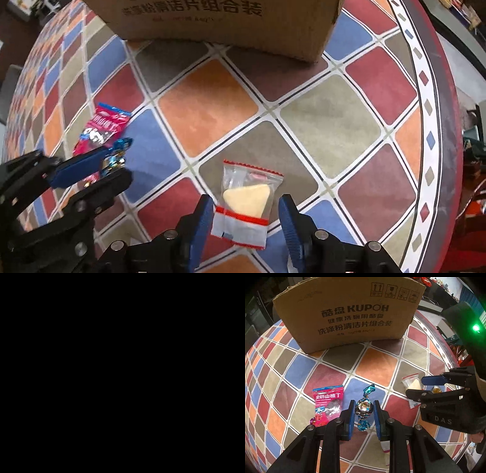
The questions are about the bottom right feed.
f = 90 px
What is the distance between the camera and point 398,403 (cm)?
15.4
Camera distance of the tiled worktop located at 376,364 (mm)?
177
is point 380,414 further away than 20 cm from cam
No
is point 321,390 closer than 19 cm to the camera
Yes
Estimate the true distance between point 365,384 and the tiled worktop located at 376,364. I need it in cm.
4.5
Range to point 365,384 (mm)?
163
